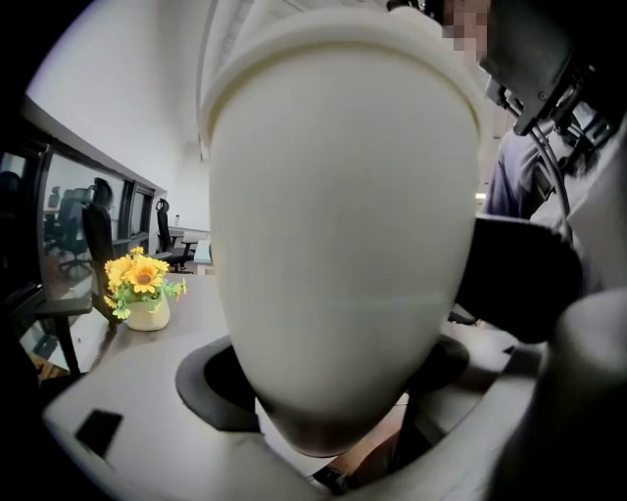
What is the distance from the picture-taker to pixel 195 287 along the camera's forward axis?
0.453 m

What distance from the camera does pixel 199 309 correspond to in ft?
1.120

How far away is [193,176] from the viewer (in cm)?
253.8

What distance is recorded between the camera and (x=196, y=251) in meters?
0.879

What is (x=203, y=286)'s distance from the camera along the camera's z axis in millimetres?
479

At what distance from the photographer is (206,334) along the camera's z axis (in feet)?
0.873
